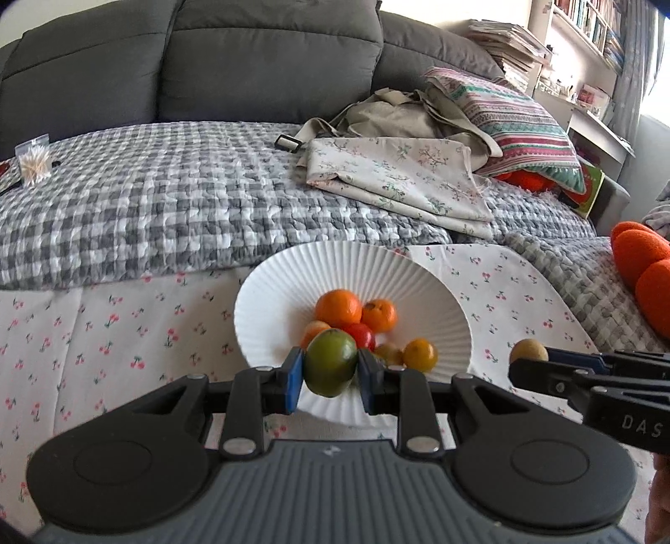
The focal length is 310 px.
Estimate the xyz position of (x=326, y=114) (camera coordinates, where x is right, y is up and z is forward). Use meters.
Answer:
(-0.010, 0.425, 0.719)

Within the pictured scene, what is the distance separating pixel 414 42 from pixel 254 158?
0.72 metres

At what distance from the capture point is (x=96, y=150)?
1.501 feet

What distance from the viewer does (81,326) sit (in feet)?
0.80

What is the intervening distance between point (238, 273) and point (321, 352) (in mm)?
219

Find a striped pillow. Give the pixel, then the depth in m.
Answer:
(515,117), 0.543 m

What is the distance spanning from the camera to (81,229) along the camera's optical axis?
278 mm

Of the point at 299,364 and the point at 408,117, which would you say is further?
the point at 408,117

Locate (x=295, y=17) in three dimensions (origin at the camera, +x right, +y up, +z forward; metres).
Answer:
(-0.093, 0.700, 0.604)

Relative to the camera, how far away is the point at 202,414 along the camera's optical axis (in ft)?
0.27

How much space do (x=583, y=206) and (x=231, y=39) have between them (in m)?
1.02

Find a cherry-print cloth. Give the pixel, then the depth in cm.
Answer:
[105,335], 24.6 cm

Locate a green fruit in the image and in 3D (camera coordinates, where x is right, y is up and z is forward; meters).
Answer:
(331,362), at (0.000, -0.036, 0.136)

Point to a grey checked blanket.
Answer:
[168, 197]

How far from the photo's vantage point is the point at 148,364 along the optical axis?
236 millimetres

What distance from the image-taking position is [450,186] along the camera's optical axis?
19.64 inches

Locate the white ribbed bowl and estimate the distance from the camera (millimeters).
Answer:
(356, 268), 340 millimeters

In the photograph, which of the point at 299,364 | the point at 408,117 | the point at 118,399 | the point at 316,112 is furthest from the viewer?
the point at 316,112

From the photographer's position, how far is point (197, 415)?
0.248 ft

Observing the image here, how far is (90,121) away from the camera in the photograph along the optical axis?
1.764 feet

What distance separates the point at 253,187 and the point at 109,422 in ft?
1.20

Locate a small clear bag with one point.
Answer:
(34, 161)

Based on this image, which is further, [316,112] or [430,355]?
[316,112]
